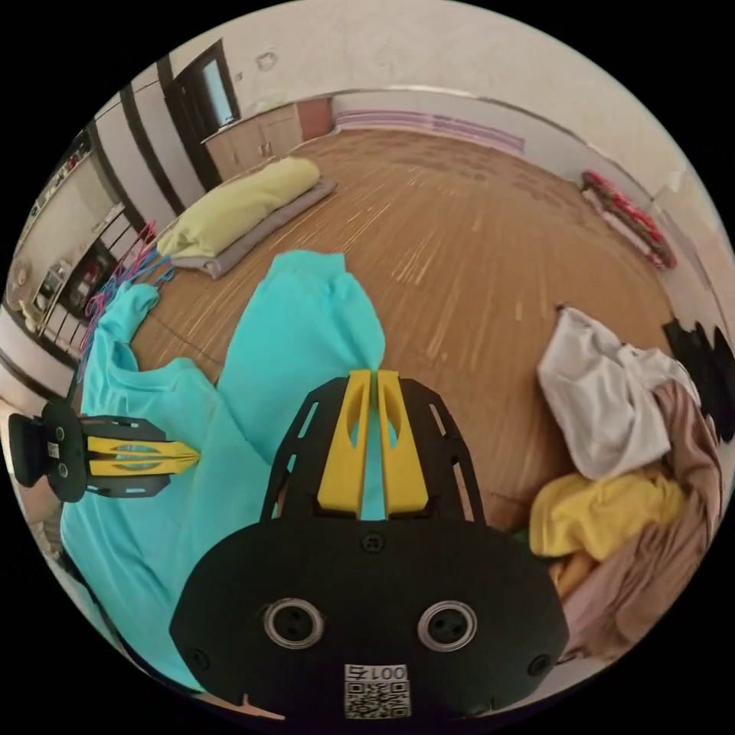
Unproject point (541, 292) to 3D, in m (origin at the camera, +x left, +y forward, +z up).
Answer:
(-0.259, 0.249, 0.121)

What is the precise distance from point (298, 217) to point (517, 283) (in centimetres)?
40.3

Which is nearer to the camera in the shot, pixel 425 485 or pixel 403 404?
pixel 425 485

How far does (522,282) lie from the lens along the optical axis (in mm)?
257

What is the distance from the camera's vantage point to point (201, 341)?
0.783ft

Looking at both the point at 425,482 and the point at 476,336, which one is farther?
the point at 476,336

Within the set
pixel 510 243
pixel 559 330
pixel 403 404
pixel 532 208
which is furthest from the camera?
pixel 532 208

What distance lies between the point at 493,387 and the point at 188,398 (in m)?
0.319

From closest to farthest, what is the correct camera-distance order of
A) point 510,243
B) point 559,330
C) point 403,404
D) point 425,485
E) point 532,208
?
1. point 425,485
2. point 403,404
3. point 559,330
4. point 510,243
5. point 532,208

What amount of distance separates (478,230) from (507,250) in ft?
0.215

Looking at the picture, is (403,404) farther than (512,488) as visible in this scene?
No

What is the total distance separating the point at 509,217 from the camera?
1.099 ft

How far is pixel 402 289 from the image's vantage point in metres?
0.253

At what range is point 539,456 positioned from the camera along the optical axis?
0.168 metres

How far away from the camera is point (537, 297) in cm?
24.6

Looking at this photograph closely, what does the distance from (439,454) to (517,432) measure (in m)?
0.167

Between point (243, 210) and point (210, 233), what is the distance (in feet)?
0.215

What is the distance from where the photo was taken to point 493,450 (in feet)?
0.578

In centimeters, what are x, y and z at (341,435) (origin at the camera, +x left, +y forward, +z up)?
(1.1, 8.0, -2.3)

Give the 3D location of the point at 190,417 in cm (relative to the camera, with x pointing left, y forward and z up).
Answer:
(18.6, 17.6, -4.6)

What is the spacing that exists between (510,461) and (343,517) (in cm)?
18.7

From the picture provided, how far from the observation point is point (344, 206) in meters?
0.347

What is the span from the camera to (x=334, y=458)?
0.072m
